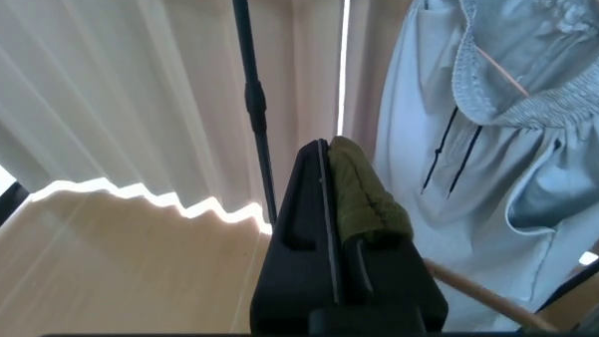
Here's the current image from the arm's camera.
Input: Tell me the distance from the viewpoint to the point at (219, 168).
Output: around 43.0 inches
Input: Between the point at (186, 282) and the point at (176, 271), what's the distance?
Output: around 2.3 inches
Input: Please estimate how far the point at (219, 168) lies from the point at (169, 168).
Output: around 7.9 inches
